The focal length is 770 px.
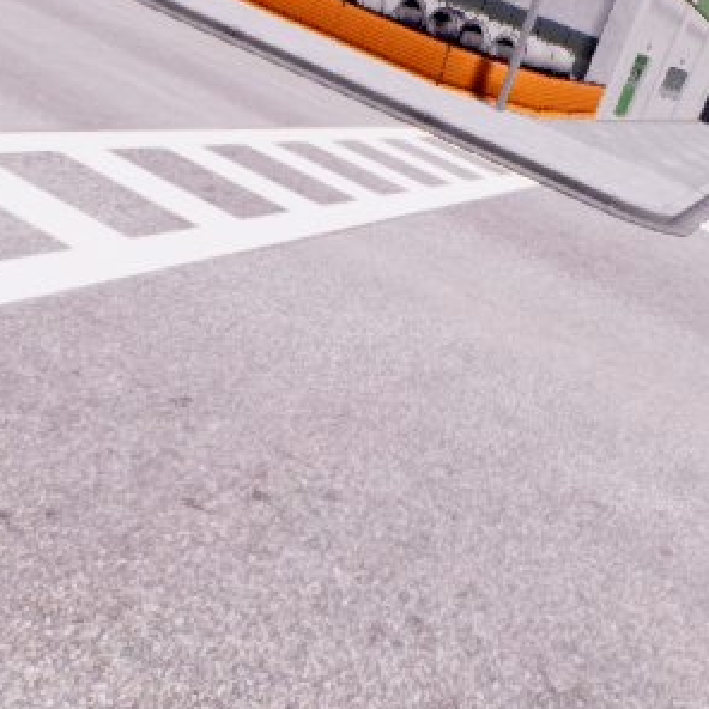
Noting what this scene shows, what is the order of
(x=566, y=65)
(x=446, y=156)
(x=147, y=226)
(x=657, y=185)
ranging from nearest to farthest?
(x=147, y=226), (x=446, y=156), (x=657, y=185), (x=566, y=65)

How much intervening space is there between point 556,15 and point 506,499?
84.8ft

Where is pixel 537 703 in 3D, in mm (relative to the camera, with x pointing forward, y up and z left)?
(3523, -1642, -877)

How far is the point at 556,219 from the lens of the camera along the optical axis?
1210 centimetres

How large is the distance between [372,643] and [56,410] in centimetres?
223

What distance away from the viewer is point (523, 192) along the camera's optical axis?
13.1 metres

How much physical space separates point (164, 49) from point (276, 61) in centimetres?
290

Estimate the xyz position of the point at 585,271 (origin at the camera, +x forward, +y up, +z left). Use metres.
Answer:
(9.95, 1.12, -3.14)

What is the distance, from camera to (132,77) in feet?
39.0

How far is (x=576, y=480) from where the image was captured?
5.32 metres

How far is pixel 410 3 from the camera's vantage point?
76.9 feet

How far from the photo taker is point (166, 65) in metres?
13.3

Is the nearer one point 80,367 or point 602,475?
point 80,367

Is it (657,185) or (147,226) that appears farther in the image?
(657,185)

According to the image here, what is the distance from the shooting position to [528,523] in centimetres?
473

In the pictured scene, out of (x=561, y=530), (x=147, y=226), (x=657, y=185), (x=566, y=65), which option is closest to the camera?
(x=561, y=530)

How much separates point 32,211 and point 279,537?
13.5 ft

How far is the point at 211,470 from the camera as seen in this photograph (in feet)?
14.6

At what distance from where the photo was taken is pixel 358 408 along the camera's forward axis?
214 inches

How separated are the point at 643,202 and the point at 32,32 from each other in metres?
10.7

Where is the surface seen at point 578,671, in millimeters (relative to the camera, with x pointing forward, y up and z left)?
(3744, -1604, -1144)

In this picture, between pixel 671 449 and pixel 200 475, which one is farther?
pixel 671 449

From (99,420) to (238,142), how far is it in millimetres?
6682
